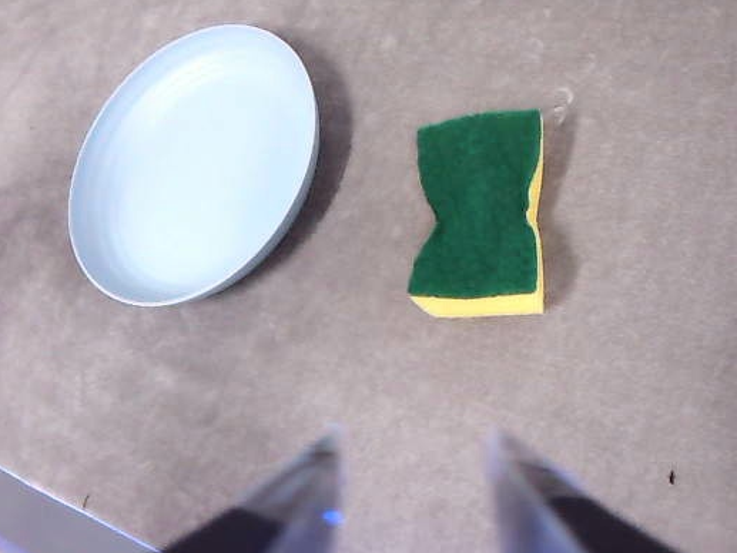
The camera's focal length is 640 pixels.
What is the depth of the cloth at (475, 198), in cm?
33.1
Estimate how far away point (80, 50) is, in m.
0.544
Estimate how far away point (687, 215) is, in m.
0.314
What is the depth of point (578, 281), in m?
0.327
